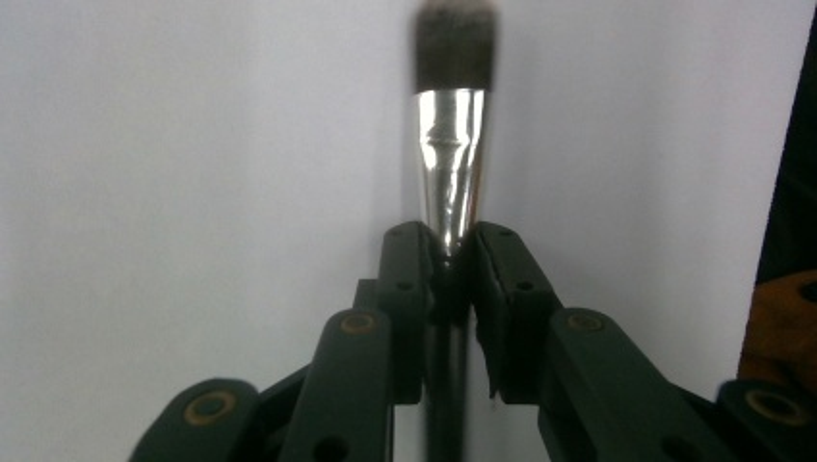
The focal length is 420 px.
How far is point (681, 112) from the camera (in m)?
0.11
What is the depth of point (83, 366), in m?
0.11
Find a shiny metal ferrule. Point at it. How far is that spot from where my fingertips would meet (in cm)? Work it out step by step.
Where the fingertips would meet: pixel (447, 255), depth: about 11.2 cm
Shiny metal ferrule: pixel (451, 110), depth: about 8.6 cm
Forward = object depth - fingertip depth = 8.6 - 11.2 = -2.6 cm
Right of the fingertips: about -0.2 cm
Down from the fingertips: about -3.1 cm
Total distance = sqrt(forward^2 + right^2 + down^2) = sqrt((-2.6)^2 + (-0.2)^2 + (-3.1)^2) = 4.1 cm
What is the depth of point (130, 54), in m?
0.10
